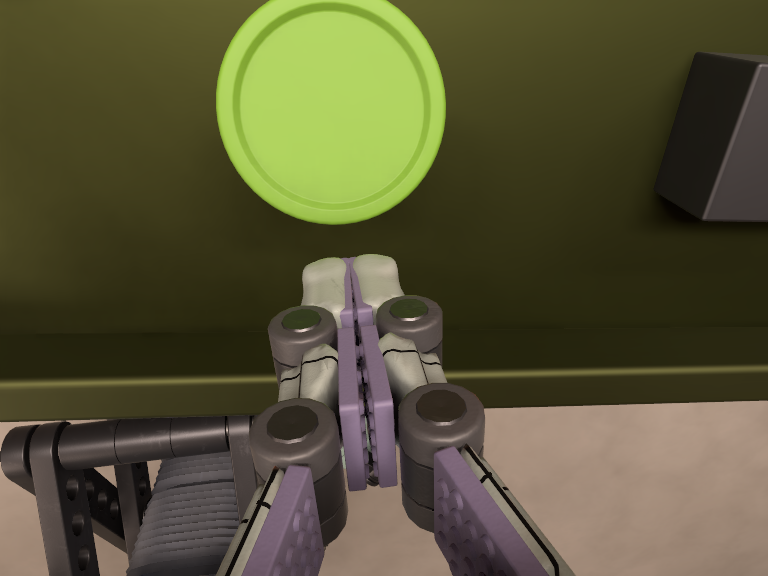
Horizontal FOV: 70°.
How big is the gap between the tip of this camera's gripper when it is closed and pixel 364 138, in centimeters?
6.5

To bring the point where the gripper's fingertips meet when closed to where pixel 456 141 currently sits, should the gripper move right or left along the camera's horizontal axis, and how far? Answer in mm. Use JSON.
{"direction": "right", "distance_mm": 47}

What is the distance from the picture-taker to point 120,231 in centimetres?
30.7

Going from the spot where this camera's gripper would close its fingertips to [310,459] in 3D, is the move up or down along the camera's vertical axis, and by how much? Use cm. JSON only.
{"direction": "down", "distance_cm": 1.8}

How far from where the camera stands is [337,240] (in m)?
0.32

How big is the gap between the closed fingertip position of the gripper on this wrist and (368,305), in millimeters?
15

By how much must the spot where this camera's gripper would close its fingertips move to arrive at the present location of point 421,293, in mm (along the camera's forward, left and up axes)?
(208, -31, 6)

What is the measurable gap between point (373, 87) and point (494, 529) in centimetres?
13.5

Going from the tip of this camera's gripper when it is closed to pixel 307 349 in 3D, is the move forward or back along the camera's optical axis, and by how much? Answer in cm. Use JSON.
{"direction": "back", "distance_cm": 2.5}

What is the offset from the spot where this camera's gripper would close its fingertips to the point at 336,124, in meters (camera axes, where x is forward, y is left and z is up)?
(0.031, 0.008, 0.060)

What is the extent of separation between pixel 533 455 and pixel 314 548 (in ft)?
5.07

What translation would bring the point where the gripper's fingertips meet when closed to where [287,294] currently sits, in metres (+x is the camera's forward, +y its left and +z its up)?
(0.198, 0.052, 0.005)

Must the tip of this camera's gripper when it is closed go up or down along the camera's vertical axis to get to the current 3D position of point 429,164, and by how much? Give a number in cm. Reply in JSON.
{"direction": "up", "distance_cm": 4.9}

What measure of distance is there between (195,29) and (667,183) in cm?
26.7

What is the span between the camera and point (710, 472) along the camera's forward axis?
1633 mm

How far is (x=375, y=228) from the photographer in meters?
0.32

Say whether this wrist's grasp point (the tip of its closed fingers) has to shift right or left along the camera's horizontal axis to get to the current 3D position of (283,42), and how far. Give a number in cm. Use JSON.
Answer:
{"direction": "left", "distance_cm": 2.2}

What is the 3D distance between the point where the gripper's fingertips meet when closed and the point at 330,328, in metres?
0.02

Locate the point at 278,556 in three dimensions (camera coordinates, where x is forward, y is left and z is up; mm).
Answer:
(73, 14, -36)

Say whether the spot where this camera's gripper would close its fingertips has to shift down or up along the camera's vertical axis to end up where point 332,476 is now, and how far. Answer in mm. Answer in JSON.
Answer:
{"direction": "down", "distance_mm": 23}
